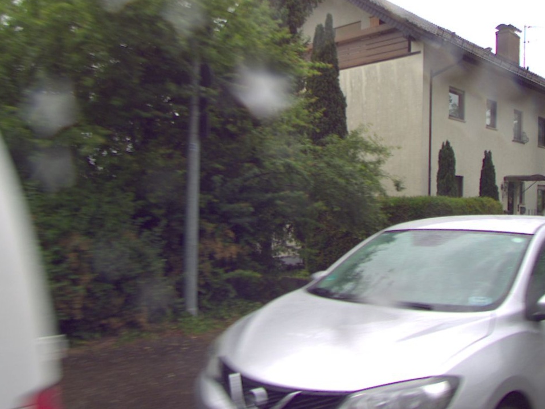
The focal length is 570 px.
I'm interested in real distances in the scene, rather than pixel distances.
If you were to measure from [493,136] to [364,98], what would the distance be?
5.73 m

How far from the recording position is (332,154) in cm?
944

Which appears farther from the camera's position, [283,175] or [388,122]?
[388,122]

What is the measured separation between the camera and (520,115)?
24.0 metres

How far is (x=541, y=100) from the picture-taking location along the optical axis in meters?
25.1

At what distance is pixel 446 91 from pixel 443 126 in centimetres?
113

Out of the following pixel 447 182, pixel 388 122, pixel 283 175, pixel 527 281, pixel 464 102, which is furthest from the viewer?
pixel 464 102

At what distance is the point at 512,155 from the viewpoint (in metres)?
22.9

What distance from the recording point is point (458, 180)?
1741 centimetres

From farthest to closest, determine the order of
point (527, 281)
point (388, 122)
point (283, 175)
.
point (388, 122)
point (283, 175)
point (527, 281)

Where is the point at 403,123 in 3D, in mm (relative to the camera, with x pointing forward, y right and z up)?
(18190, 4119, 2448)

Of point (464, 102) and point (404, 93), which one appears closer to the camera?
point (404, 93)

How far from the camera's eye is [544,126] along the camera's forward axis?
26344mm

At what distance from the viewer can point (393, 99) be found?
18.4 m

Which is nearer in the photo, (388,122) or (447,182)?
(447,182)

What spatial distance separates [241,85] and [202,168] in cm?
144

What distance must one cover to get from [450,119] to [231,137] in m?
12.8

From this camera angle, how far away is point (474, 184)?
20.5m

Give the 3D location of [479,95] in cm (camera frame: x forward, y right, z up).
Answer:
(2067, 734, 371)

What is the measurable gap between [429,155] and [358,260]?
14.4 m

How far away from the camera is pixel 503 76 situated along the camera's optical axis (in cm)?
2214

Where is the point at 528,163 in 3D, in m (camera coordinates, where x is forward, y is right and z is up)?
(24.11, 10.57, 1.61)

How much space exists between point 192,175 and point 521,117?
65.1 ft
